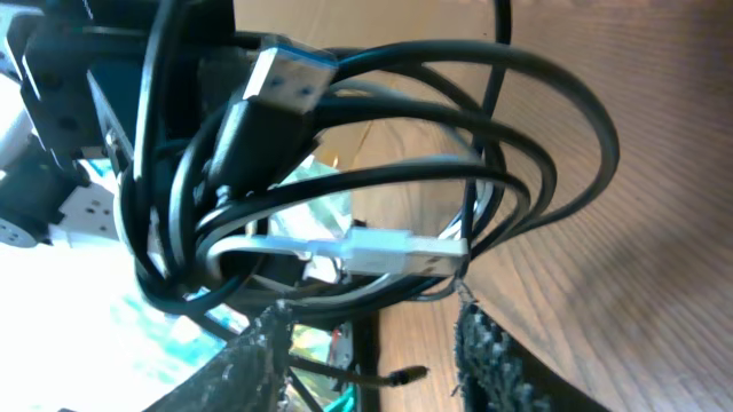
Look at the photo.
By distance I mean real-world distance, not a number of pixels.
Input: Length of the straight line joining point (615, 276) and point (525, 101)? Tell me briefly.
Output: Just about 0.183 metres.
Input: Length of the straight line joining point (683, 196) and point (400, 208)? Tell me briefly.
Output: Just about 0.366 metres.
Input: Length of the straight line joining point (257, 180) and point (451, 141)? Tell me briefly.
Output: Just about 0.374 metres.
